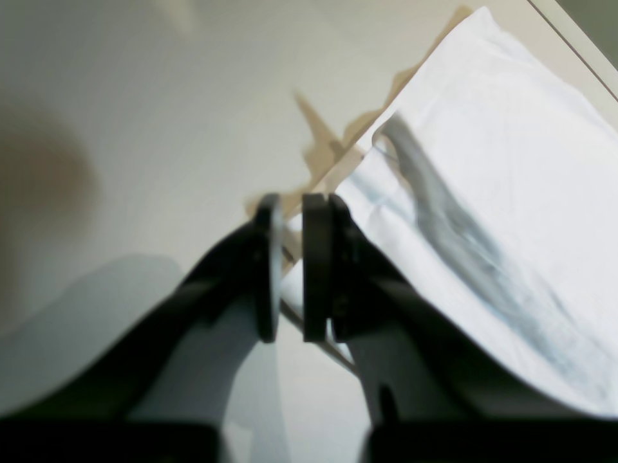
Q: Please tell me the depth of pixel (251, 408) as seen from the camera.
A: around 16.6 cm
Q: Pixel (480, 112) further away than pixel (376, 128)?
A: yes
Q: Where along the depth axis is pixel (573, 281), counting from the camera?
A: around 28.3 cm
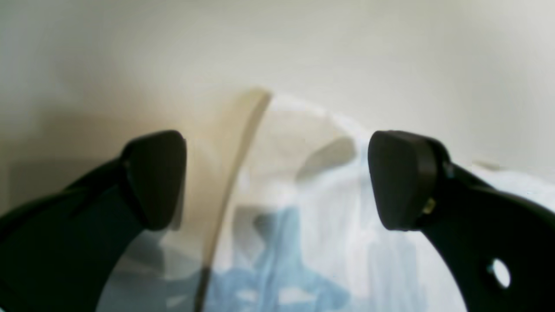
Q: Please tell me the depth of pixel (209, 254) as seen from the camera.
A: around 12.7 cm
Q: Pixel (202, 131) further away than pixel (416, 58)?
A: no
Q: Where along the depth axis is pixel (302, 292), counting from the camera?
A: around 13.3 cm
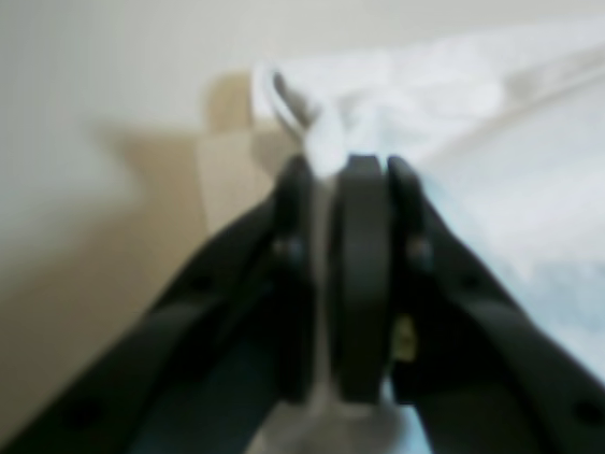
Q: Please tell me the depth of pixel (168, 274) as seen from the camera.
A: around 16.0 cm
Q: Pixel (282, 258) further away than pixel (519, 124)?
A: no
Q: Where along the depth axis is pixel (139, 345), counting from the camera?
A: around 7.5 cm
